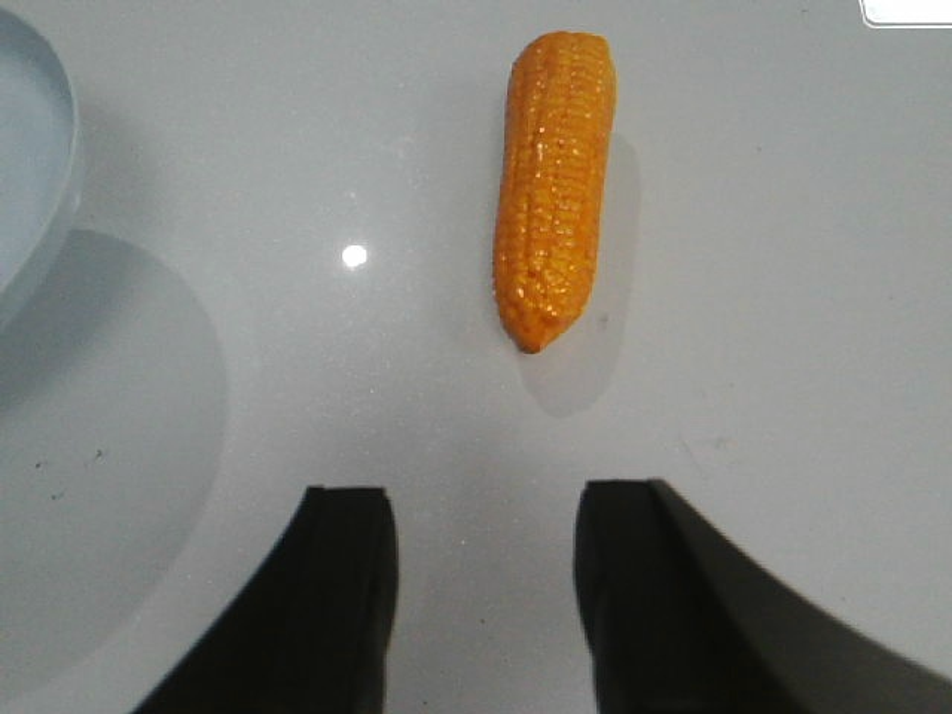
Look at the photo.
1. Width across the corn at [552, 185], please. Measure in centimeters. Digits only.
3.8
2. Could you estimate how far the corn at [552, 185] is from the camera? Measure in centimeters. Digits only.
26.7
